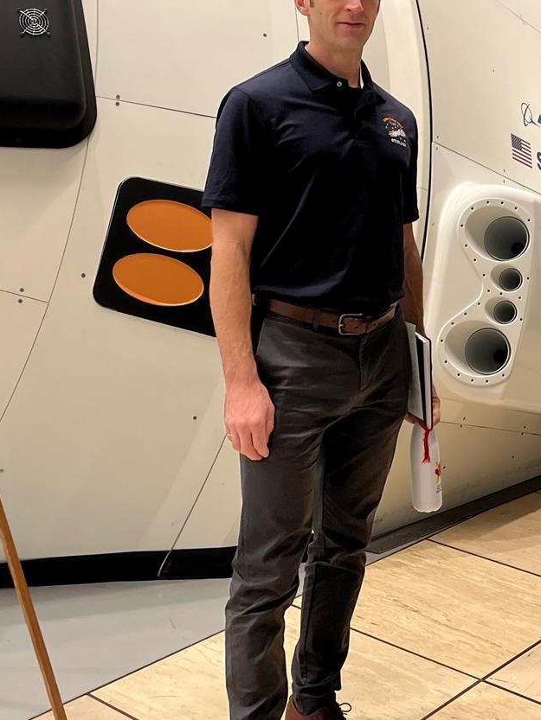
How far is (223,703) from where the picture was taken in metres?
2.19

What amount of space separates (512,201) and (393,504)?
43.1 inches

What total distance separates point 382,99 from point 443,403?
1.49 m

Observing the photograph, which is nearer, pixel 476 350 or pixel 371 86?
pixel 371 86

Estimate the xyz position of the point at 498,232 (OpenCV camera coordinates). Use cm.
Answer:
(80, -45, 315)

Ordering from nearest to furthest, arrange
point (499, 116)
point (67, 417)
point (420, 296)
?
point (420, 296), point (67, 417), point (499, 116)

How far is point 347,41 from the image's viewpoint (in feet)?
5.06

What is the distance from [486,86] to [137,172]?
129cm

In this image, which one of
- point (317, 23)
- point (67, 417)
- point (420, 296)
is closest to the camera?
point (317, 23)

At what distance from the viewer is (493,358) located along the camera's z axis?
10.5ft

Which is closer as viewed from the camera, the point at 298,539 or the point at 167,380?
the point at 298,539

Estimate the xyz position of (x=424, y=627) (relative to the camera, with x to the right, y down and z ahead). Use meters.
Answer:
(0.43, 0.75, 2.55)

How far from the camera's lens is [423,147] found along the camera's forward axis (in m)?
2.80

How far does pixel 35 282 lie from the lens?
2513 millimetres

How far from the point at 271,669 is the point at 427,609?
108 centimetres

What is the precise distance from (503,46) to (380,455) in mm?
2001

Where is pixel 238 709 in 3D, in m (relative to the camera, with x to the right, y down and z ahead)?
(-0.06, 0.65, 1.70)

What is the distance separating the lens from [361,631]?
2544 millimetres

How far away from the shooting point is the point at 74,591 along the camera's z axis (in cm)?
274

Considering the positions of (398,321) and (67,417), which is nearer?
(398,321)

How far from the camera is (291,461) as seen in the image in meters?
1.63

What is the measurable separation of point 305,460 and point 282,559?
0.61 ft

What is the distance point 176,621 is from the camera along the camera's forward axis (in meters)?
2.58
